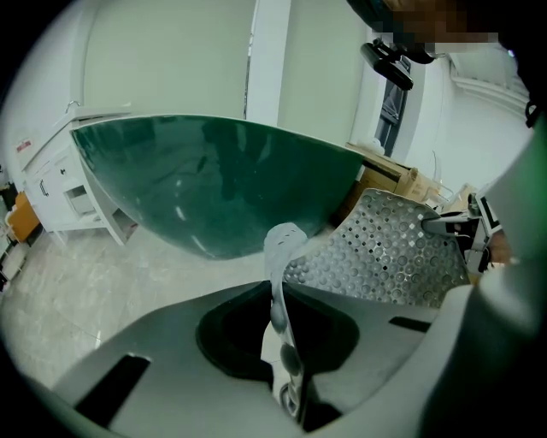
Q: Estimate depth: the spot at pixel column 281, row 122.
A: About 83.5 cm from the camera.
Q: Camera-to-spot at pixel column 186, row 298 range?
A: Roughly 27.0 cm.
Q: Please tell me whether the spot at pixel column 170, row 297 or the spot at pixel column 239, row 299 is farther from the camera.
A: That would be the spot at pixel column 170, row 297.
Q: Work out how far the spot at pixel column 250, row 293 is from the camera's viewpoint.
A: Depth: 8.0 cm.
